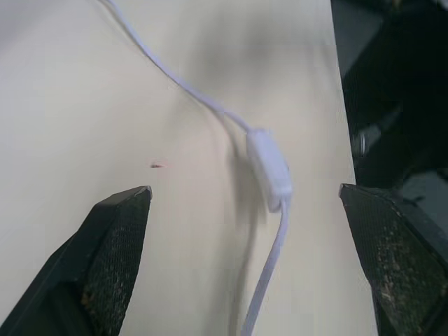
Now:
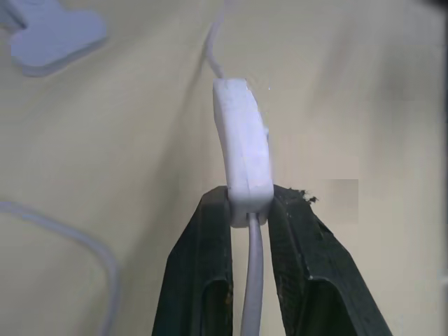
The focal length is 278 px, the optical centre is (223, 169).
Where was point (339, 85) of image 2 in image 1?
[238, 75]
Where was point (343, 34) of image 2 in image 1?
[234, 25]
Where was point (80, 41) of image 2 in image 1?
out of view
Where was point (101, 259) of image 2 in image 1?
out of view
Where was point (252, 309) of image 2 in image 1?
moved
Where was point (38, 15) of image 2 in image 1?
out of view
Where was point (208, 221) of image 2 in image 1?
on the gripper
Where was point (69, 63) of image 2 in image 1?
out of view
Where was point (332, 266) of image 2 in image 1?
on the gripper
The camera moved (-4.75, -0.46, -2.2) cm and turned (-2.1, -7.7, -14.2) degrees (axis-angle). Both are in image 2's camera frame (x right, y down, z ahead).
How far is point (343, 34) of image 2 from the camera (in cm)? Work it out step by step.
In image 1: (234, 25)
Lens distortion: small
Corrected for the turn = (234, 25) rotated by (2.1, 7.7, 14.2) degrees = (310, 21)
Parallax in x = 310 - 343 = -33 px
Pixels from centre = 310 - 223 = 87 px
Depth = (focal length × move right - pixels from centre × move ahead) / parallax = (278 × (-4.75) - 87 × (-2.2)) / (-33) = (-1320.5 - (-191.4)) / (-33) = -1129.1 / (-33) = 34.2 cm
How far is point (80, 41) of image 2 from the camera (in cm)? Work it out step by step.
In image 1: out of view, so can't triangulate
Depth ≈ 21.4 cm
